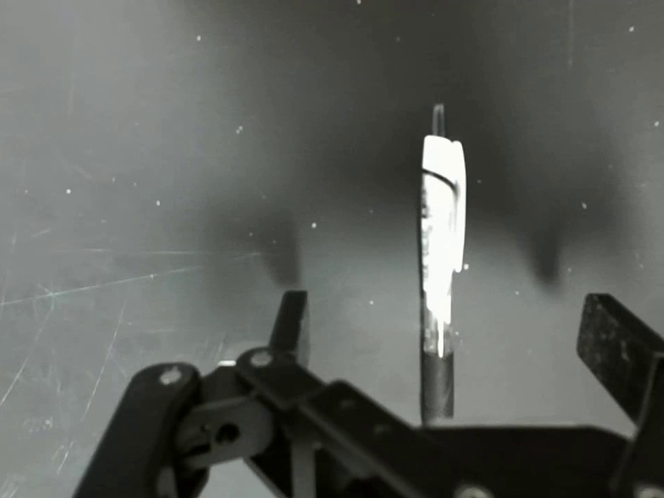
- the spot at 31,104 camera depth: 16.4 cm
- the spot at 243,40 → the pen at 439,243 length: 9.2 cm
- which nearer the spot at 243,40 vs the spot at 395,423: the spot at 395,423
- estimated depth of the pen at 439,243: 17.7 cm
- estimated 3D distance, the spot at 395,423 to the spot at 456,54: 12.1 cm
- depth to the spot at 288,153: 16.9 cm
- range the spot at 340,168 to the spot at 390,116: 2.3 cm
